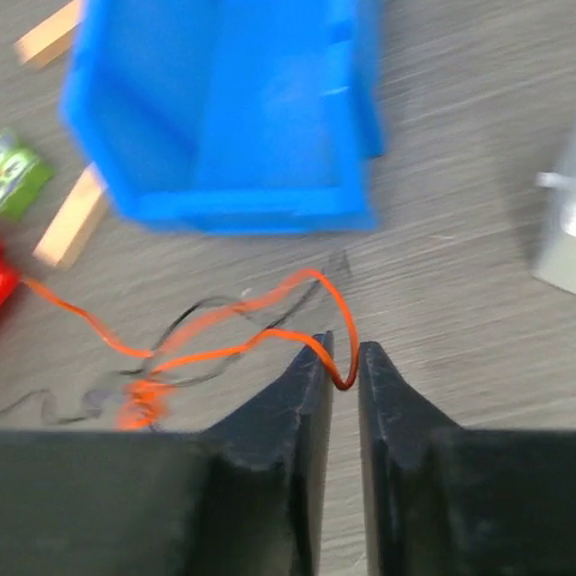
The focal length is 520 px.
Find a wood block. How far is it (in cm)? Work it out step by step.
Location: (83, 209)
Edge pixels: (60, 209), (93, 229)
Apparent size = sqrt((93 - 60)**2 + (229 - 209)**2) = 39 px
True size ~ 2.8 cm
Distance = focal length * true size / apparent size = 520 * 2.8 / 39 = 37.3 cm
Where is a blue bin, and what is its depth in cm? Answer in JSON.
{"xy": [221, 102], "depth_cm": 37.8}
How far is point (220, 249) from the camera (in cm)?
35.4
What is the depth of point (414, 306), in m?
0.314
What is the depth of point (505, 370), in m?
0.294
